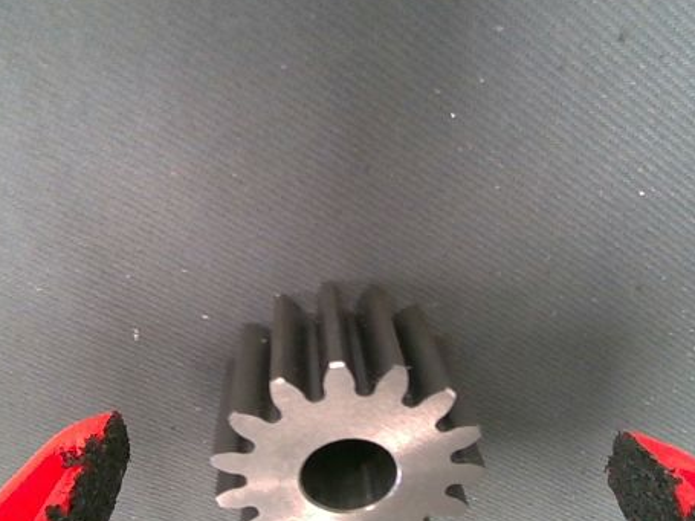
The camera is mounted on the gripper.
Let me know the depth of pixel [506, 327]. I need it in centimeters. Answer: 10.6
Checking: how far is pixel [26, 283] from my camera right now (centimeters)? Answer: 9.3
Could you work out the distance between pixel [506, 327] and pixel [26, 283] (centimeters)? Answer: 8.1
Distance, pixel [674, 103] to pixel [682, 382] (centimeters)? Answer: 5.4
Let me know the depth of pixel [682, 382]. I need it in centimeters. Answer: 11.5
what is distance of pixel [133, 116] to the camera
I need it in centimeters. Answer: 8.4
